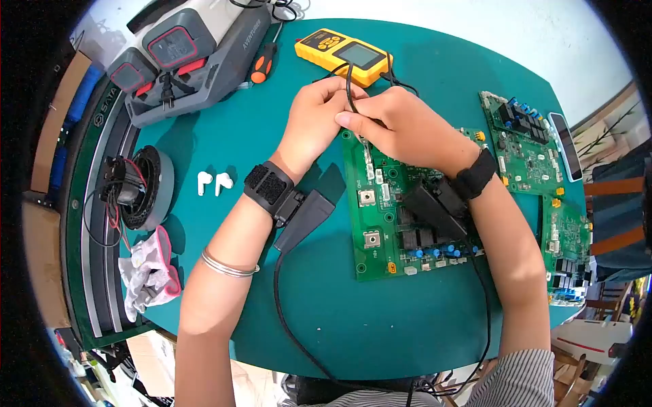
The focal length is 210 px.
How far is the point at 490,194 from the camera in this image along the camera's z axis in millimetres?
165

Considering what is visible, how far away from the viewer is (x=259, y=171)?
16.4 cm

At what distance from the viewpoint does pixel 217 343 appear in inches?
6.00

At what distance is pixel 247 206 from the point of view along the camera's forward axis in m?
0.174

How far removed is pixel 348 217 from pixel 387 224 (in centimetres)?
4.3

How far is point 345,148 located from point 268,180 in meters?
0.105

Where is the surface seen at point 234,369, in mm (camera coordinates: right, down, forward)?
(-395, 605, 516)

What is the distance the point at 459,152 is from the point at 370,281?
0.518 ft

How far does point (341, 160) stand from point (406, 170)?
76 millimetres

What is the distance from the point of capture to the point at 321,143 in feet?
0.608

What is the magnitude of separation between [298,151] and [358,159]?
8.0 cm

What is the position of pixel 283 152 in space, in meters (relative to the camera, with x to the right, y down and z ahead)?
(-0.051, -0.048, 0.179)

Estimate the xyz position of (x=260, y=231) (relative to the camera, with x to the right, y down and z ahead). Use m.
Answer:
(-0.076, 0.024, 0.187)

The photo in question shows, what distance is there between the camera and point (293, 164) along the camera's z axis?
178mm

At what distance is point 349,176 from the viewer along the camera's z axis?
0.230 m

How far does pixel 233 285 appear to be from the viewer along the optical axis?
177 mm

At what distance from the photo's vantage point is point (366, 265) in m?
0.217
